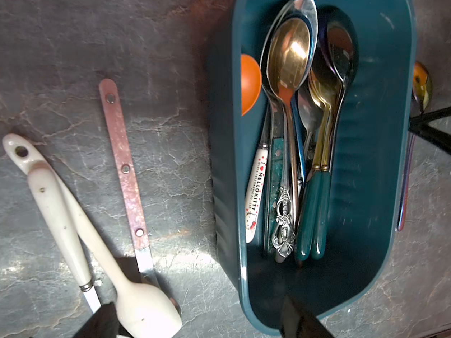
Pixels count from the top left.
Query: Would translating the cream-handled metal spoon near [57, 205] in the image's +x direction increase its horizontal distance from the gripper?
[a] Yes
[b] No
Result: b
Query: Which way in the frame, right or left, does the storage box near [381, 149] need to be nudged to align with the gripper?
[a] left
[b] right
Result: a
Query: If someone slid the storage box near [381, 149] over to the cream-handled metal spoon near [57, 205], would it travel up or down in the frame?
[a] down
[b] up
Result: a
